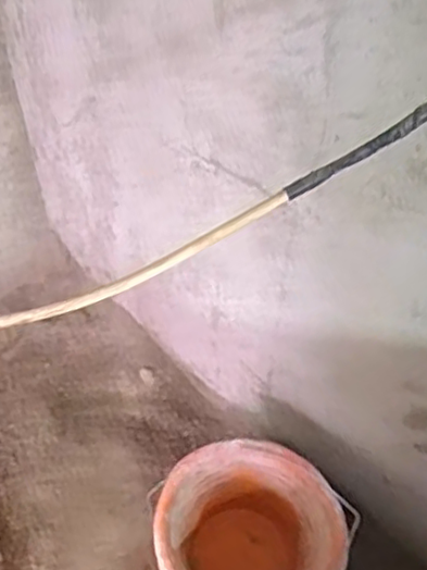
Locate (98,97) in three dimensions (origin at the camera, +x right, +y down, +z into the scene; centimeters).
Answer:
(-16.1, -26.3, 98.1)

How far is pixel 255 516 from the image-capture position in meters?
1.203

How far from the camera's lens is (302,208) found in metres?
0.841

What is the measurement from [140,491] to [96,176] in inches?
22.93

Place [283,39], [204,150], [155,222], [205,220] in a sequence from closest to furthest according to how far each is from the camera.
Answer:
[283,39] < [204,150] < [205,220] < [155,222]

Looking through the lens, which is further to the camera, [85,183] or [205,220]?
[85,183]

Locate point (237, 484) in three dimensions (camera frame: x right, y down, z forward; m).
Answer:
(0.036, 0.308, 1.132)

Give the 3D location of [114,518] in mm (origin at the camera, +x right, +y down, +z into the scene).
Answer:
(-178, 416, 1300)

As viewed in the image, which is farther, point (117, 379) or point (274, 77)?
point (117, 379)

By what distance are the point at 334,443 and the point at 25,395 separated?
60.6cm

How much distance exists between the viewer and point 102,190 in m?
1.187

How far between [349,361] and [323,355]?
1.82 inches

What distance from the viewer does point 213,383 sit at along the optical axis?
1.353 meters

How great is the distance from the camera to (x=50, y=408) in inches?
55.53

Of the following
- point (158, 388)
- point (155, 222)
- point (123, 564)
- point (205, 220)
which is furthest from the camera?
point (158, 388)

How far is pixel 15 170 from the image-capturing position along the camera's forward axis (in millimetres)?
1232

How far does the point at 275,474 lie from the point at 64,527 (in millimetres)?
422

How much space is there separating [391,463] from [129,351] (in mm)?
566

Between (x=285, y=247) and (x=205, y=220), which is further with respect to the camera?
(x=205, y=220)

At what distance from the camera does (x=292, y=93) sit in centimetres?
72.3

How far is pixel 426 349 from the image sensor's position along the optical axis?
2.799ft

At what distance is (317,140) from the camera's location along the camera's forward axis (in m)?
0.744

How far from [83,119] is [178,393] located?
60.6 centimetres
